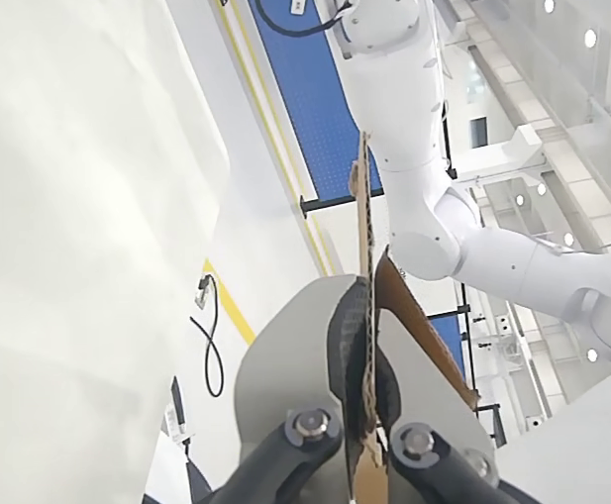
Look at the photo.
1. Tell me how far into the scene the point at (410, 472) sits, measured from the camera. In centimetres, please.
Its depth is about 7.7 cm.
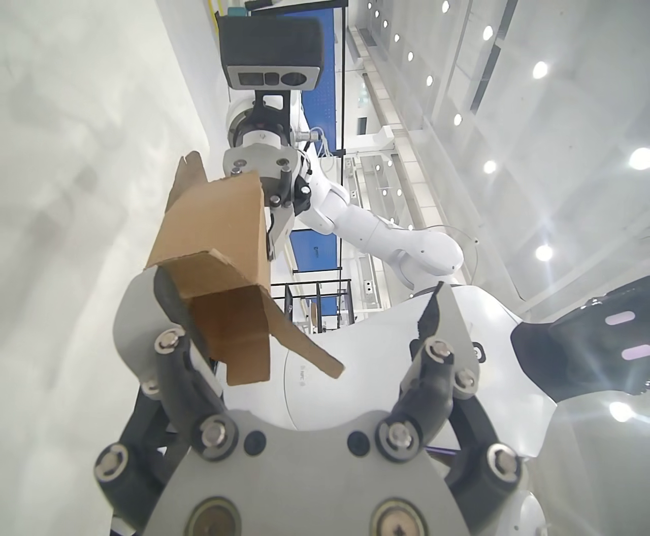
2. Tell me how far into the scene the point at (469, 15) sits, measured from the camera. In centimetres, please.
Its depth is about 364.4 cm.
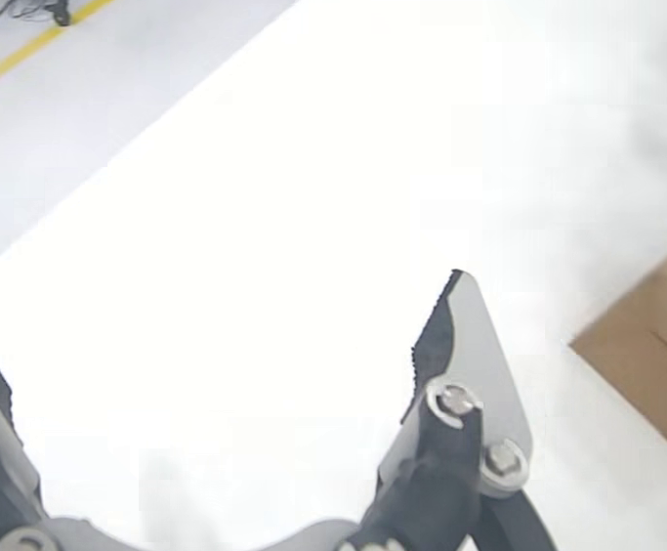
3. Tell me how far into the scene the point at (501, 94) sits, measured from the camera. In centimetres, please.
Its depth is about 43.9 cm.
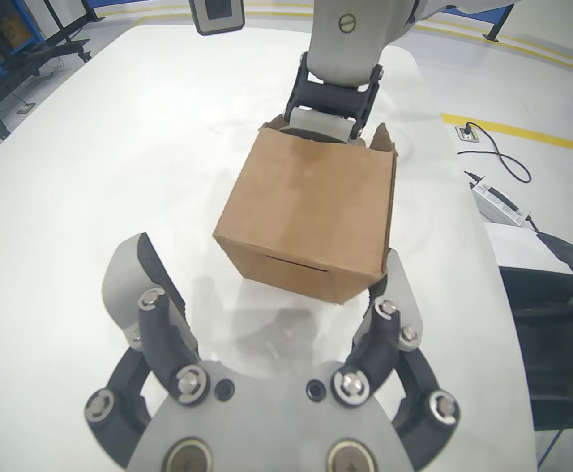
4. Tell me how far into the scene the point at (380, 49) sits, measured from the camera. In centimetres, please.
Its depth is about 10.6 cm.
